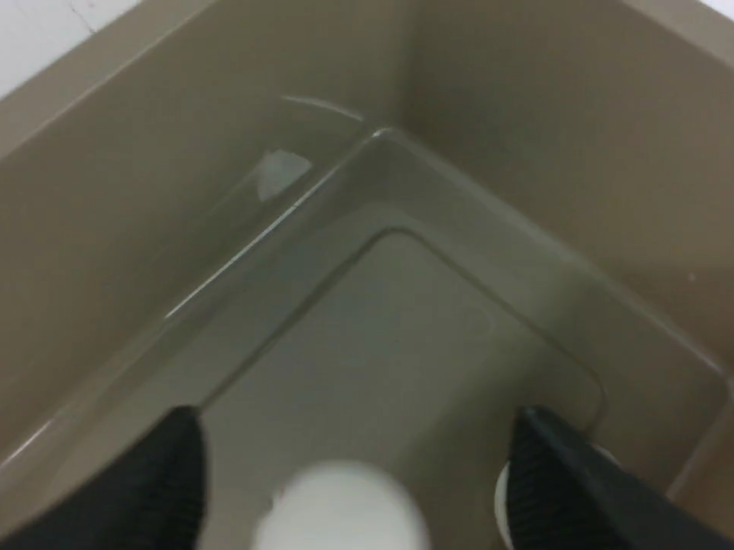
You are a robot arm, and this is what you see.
The surface at x=671, y=292 appears at a camera distance of 10 inches.
The surface at x=273, y=296 appears at a camera distance of 10 inches.
A straight line from the surface at x=644, y=91 to the surface at x=462, y=416 would be 5 inches long.
The surface at x=410, y=299 is at a depth of 10 inches.
From where the picture was taken, the surface at x=233, y=382 is about 10 inches away.
The surface at x=462, y=416 lies at roughly 10 inches from the camera.
